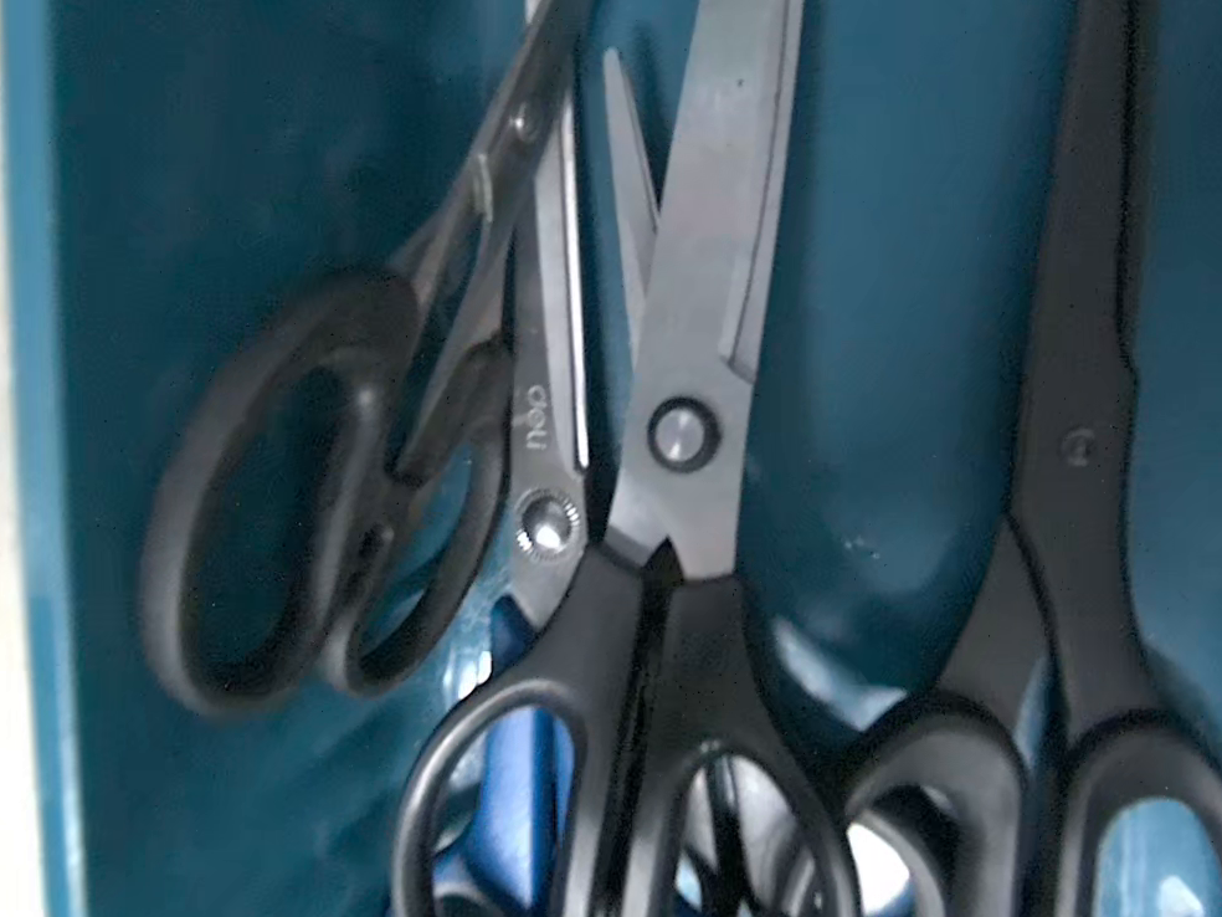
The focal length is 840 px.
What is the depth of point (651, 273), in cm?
11.3
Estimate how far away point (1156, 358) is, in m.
0.110
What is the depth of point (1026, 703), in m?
0.117
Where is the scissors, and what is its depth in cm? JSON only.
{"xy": [352, 333], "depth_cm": 9.4}
